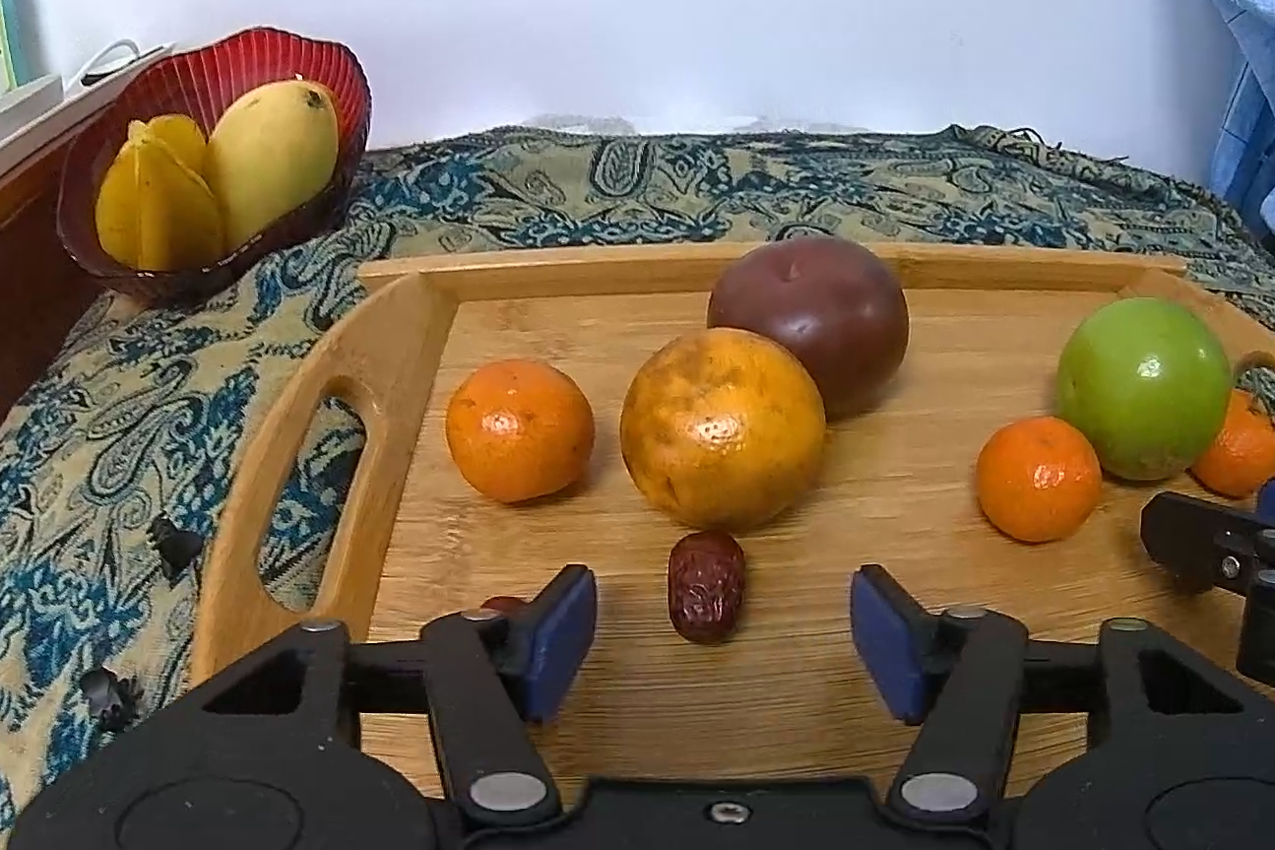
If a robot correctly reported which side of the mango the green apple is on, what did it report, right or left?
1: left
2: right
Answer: 2
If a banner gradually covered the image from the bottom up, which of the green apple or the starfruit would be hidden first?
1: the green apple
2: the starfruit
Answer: 1
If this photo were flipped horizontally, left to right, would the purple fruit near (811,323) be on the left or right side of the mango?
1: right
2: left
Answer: 2
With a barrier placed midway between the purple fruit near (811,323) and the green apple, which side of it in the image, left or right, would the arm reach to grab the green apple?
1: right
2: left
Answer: 1
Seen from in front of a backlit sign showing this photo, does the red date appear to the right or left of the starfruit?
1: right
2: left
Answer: 1
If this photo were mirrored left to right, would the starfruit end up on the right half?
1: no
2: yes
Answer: 2
